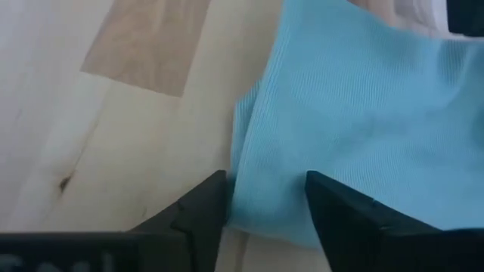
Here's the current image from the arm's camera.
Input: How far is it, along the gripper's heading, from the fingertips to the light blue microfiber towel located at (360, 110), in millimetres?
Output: 22
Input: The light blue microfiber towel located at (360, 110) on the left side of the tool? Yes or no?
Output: No
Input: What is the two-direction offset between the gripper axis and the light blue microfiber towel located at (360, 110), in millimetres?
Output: right by 47 / up by 26
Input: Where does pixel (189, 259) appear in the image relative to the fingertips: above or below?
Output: Below
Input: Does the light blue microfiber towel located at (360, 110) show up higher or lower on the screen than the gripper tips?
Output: Higher
